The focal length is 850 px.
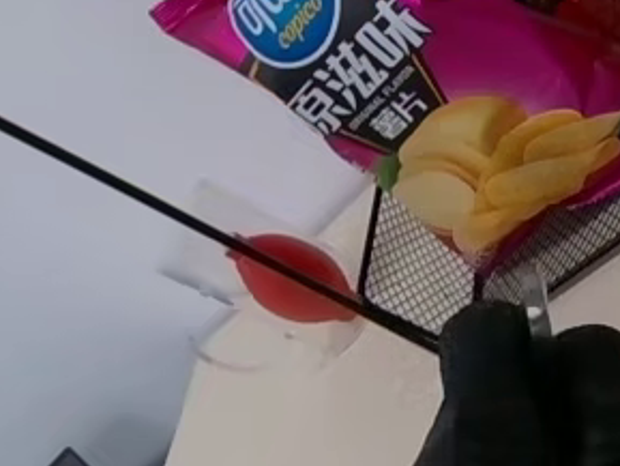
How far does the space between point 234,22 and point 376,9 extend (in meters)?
0.067

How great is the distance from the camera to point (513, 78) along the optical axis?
1.026ft

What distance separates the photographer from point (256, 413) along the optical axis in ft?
2.204

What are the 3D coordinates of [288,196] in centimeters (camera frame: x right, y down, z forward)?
(-1.6, -3.0, 73.1)

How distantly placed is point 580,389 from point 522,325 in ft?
0.049

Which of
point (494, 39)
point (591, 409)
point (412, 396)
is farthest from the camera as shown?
point (412, 396)

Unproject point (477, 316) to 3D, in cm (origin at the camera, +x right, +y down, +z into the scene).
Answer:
(1.9, 0.9, 9.4)

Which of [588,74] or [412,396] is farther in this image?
[412,396]

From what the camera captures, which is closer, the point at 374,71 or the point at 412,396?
the point at 374,71

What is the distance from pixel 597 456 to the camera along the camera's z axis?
6.5 centimetres

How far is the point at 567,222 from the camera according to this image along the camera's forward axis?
1.251 ft

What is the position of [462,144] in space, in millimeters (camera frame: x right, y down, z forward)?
(61, -35, 333)

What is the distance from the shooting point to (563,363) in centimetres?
8.5

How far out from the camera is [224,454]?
697mm

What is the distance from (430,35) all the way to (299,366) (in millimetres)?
372

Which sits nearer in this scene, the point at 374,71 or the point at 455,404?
the point at 455,404

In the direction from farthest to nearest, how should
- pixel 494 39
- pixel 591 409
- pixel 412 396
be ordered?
pixel 412 396 → pixel 494 39 → pixel 591 409

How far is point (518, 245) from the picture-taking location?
39.7cm

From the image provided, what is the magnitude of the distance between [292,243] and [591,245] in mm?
235

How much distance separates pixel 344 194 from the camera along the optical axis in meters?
0.710

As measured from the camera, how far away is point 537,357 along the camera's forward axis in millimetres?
88

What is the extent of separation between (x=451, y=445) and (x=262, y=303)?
1.614ft

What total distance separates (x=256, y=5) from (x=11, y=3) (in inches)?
14.23
